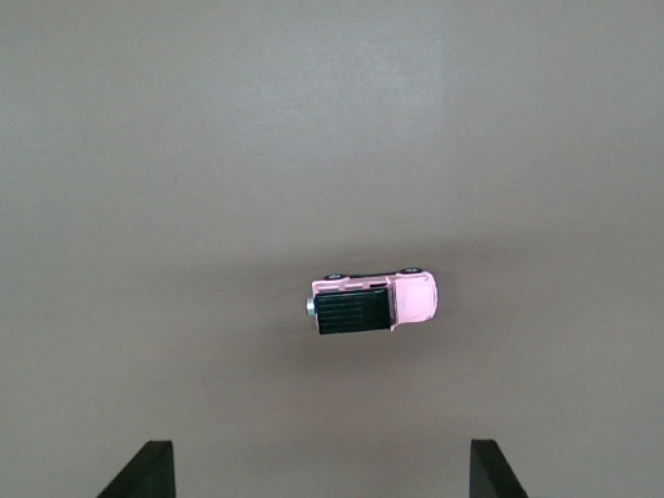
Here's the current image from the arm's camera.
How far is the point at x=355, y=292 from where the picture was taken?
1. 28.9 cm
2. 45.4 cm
2
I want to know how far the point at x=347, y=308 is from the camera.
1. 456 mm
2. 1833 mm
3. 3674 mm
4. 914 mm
1
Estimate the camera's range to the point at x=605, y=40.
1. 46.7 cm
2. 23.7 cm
1
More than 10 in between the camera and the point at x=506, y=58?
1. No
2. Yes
2
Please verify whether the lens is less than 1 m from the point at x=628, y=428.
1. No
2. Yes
2
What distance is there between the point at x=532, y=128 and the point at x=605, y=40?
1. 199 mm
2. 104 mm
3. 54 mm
2
